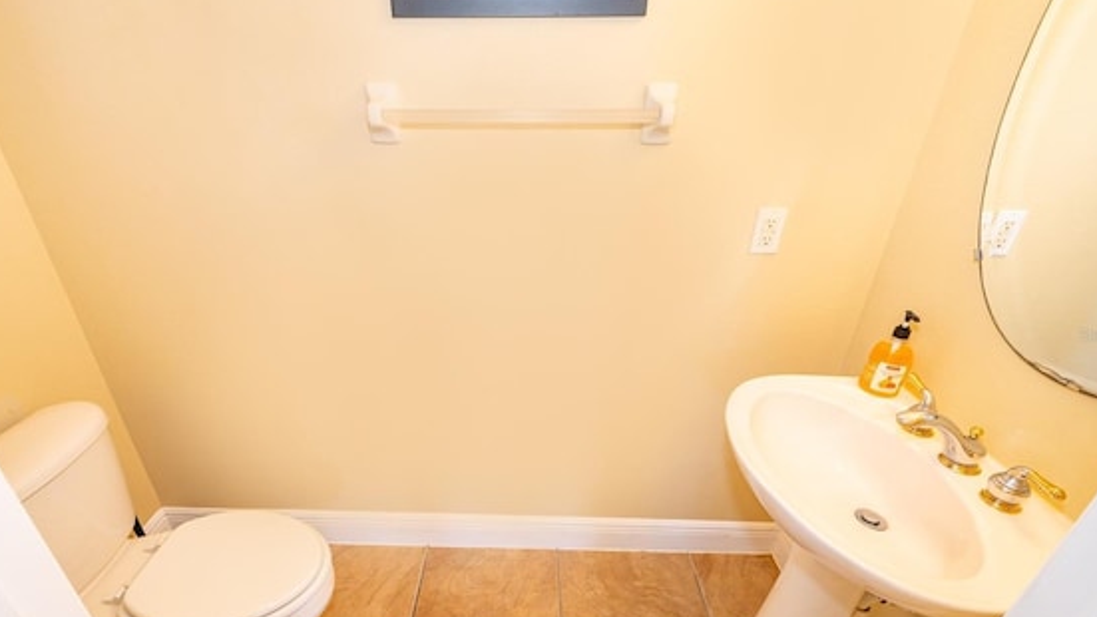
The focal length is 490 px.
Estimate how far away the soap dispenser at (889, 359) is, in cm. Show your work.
Endpoints: (910, 309), (875, 395)
Physical size ≈ 20.2 cm
Size in pixels = √((910 - 875)² + (395 - 309)²) = 93 px
Depth = focal length × physical size / size in pixels = 490 × 20.2 / 93 = 106.4 cm
